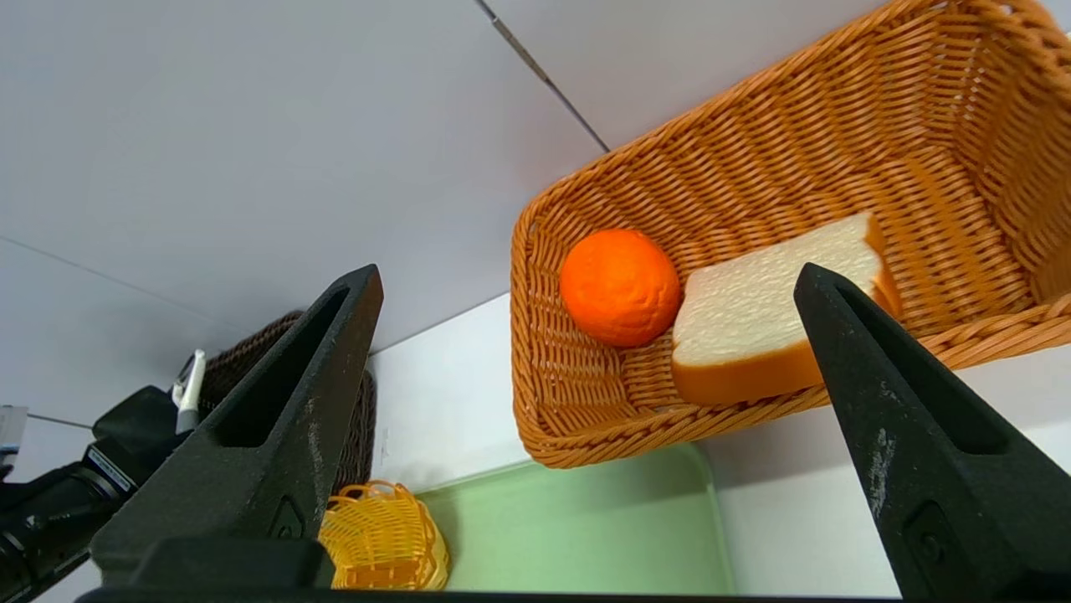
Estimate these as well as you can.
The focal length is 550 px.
Width-wise, the orange comes in at 70 mm.
The estimated distance from the crust located at (764, 375) to the bread slice located at (741, 348) is 15 mm.
The distance between the camera and the bread slice comes out to 239 mm.
